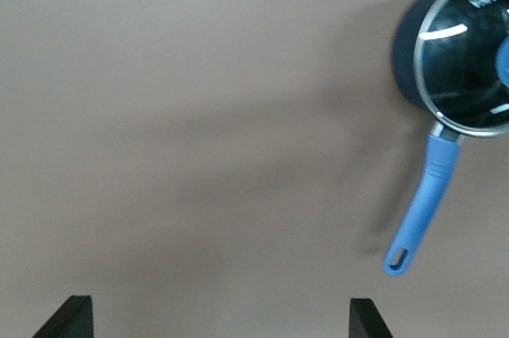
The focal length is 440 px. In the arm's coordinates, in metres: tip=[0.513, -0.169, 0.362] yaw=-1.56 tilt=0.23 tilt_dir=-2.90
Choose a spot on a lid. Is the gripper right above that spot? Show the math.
Lid: pixel (497, 53)
Spot straight below the gripper: (224, 101)
Offset right in the picture ≈ 0.273 m
Offset up in the picture ≈ 0.060 m
Picture right, in the arm's axes = (cos(yaw), sin(yaw)) = (cos(-1.56), sin(-1.56)) = (0.011, -1.000)
Picture up, in the arm's axes = (-sin(yaw), cos(yaw)) = (1.000, 0.011)
Move = offset right × picture right + offset up × picture up = 0.273 × (0.011, -1.000) + 0.060 × (1.000, 0.011) = (0.063, -0.272) m
Target = tip + move = (0.513, -0.169) + (0.063, -0.272) = (0.576, -0.441) m
Distance to move = √(0.063² + (-0.272)²) = 0.279 m
Lined up (within 0.02 m)? 0.279 ≥ 0.02, so no
